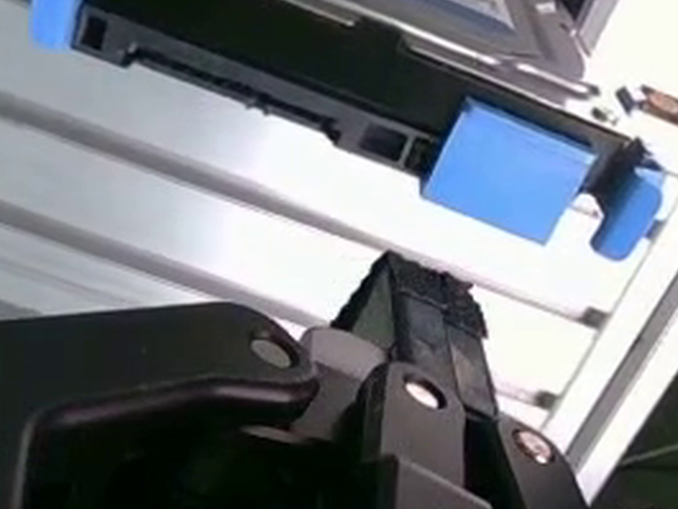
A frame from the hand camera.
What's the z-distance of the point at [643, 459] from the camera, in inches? 55.3
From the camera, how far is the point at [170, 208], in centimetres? 36.6
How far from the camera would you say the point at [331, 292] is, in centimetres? 37.9
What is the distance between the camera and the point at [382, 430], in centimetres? 10.9
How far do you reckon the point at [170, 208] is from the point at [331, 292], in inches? 2.6
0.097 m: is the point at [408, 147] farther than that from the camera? Yes.
